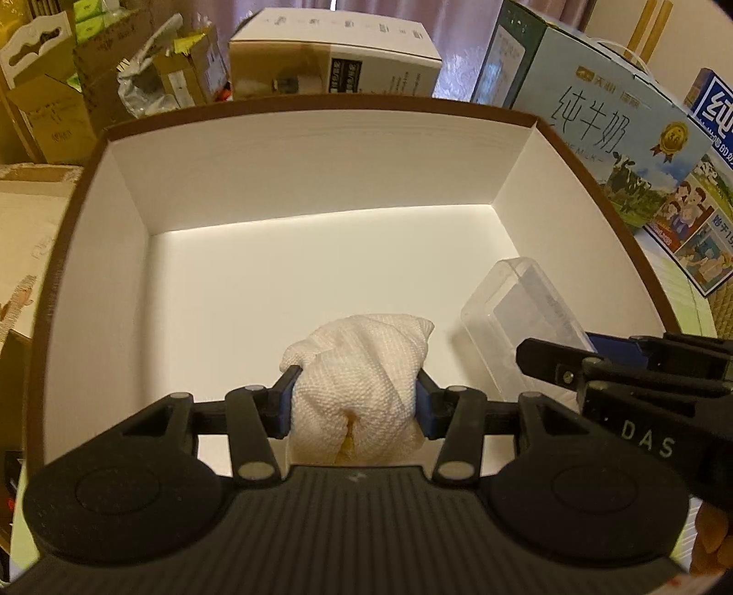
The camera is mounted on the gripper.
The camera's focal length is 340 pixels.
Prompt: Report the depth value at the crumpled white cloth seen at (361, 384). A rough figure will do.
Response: Roughly 12cm.

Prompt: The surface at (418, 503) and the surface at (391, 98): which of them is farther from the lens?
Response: The surface at (391, 98).

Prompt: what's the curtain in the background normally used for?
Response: covering a window

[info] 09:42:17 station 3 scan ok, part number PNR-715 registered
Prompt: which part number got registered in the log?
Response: PNR-715

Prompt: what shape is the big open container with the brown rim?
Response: it's rectangular.

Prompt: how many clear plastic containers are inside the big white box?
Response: just one

